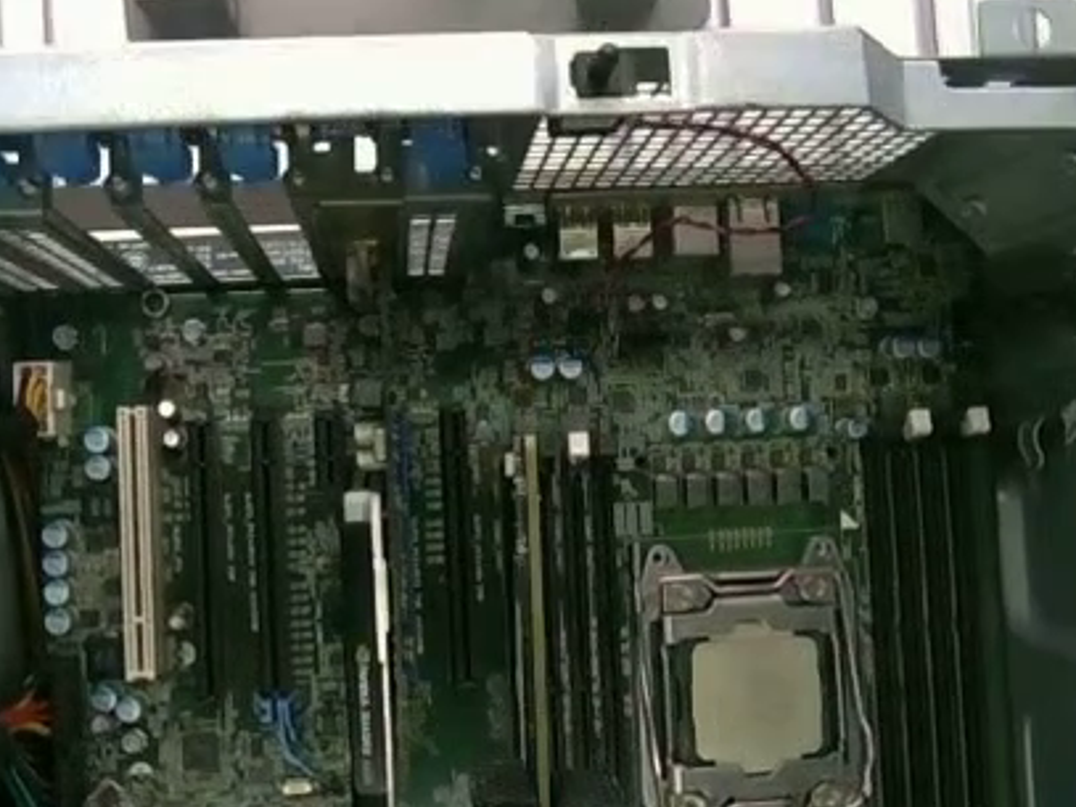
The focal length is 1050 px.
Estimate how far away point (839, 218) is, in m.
0.353
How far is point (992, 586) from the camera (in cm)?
35.8
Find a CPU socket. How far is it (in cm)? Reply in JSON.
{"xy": [754, 723], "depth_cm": 34.2}
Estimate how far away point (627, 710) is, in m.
0.346
